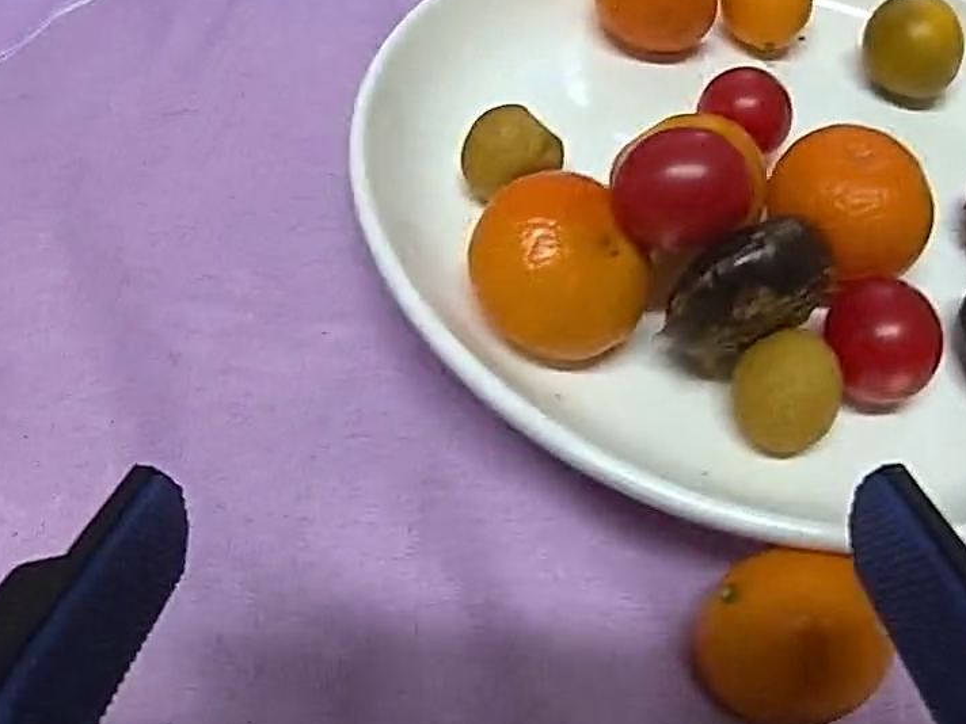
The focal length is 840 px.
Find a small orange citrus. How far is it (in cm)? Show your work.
Pixel: (554, 269)
Endpoints: (507, 183), (603, 354)
Span in the image = √((603 - 507)² + (354 - 183)²) = 196 px
True span ≈ 4.4 cm
Distance from the camera = focal length · true span / span in the image = 840 · 4.4 / 196 = 18.9 cm
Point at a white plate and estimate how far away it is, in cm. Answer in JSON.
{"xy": [509, 30], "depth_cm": 27.9}
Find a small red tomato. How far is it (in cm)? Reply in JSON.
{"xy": [885, 330], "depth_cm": 17.7}
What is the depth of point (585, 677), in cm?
15.3
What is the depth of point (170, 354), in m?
0.201
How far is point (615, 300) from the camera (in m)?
0.183
